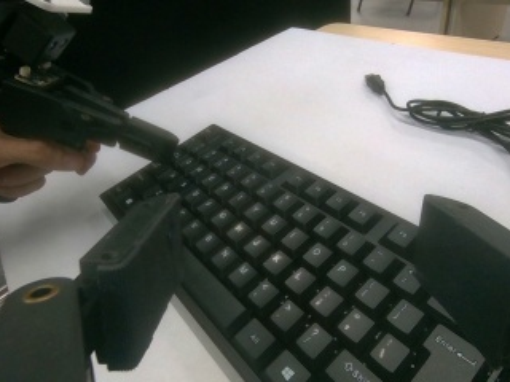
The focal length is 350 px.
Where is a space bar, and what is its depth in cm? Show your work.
Location: (222, 306)
Endpoints: (197, 302), (219, 282)
Apparent size = sqrt((219 - 197)^2 + (302 - 282)^2) = 30 px
Physical size ≈ 1.6 cm
Distance from the camera = focal length * physical size / apparent size = 350 * 1.6 / 30 = 18.7 cm
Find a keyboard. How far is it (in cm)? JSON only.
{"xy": [303, 296], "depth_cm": 18.1}
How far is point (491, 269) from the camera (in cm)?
7.2
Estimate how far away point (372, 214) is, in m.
0.210
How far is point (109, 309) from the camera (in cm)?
6.5
